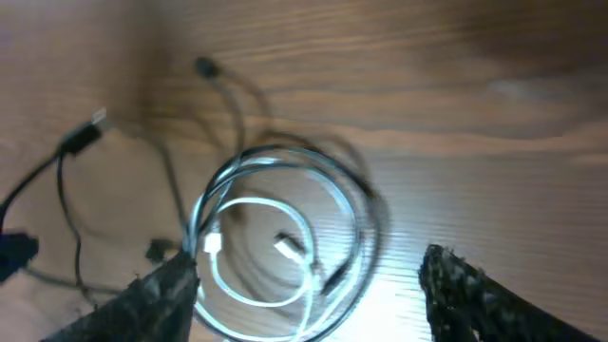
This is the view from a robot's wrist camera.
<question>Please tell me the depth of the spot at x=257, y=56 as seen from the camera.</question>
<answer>10.1 in</answer>
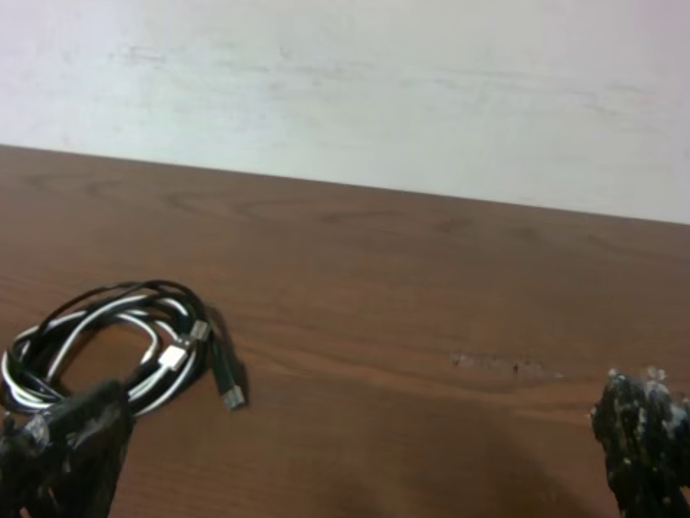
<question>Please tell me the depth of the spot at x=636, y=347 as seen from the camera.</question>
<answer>14.5 in</answer>
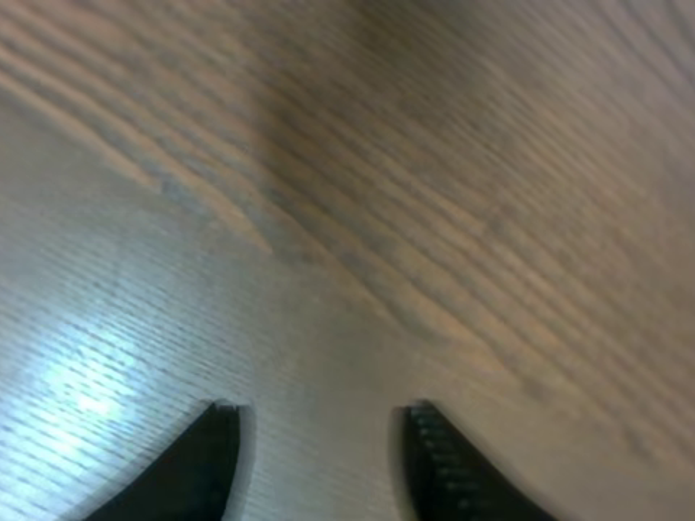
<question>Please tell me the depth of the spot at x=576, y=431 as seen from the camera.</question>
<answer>11.2 in</answer>
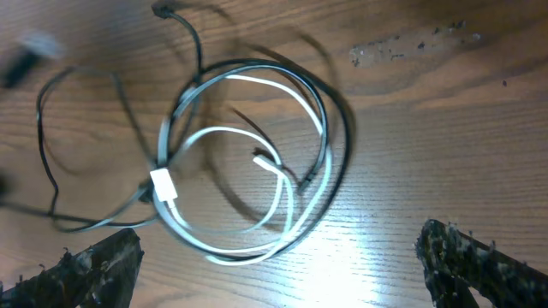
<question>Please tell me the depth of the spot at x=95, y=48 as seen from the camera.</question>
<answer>12.1 in</answer>
